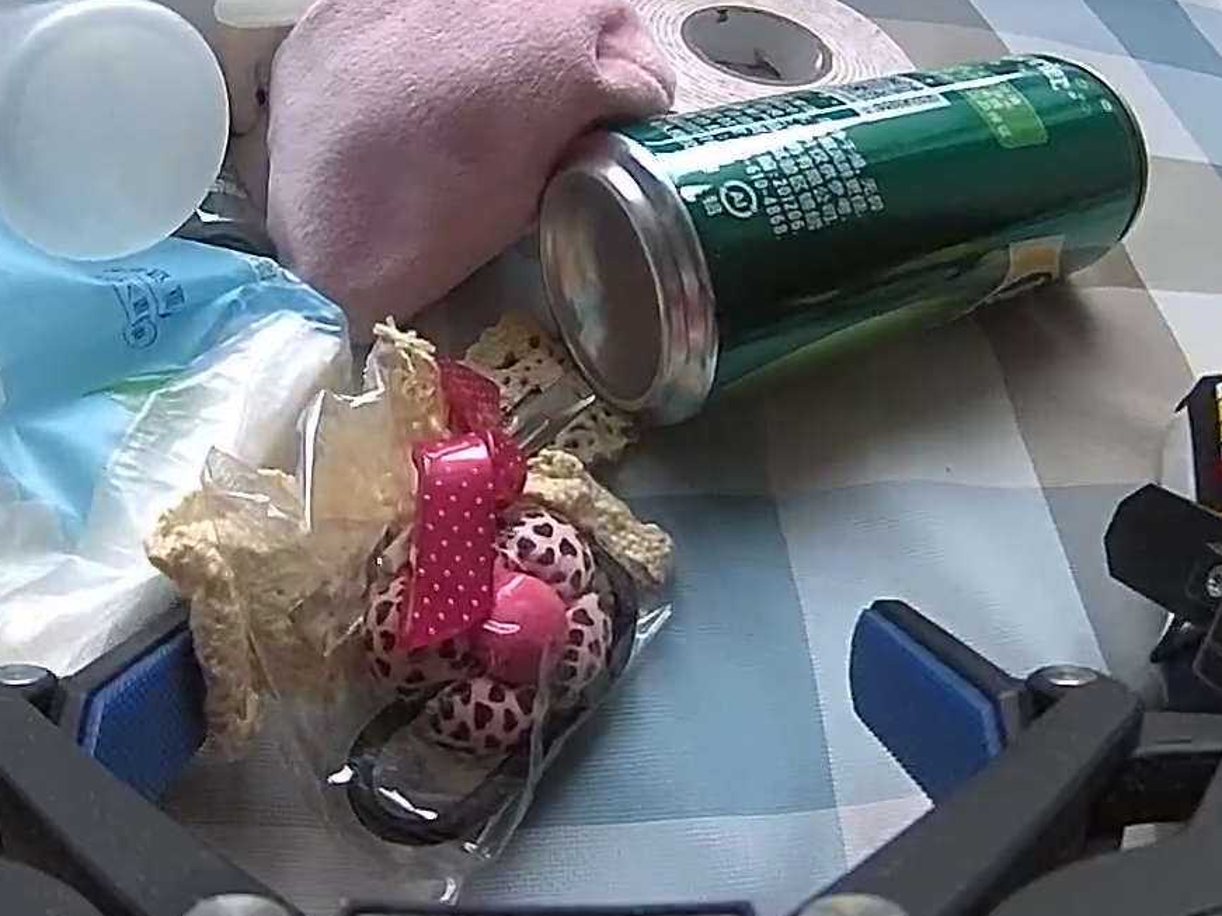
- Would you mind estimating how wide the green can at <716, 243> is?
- Just about 4.7 cm.
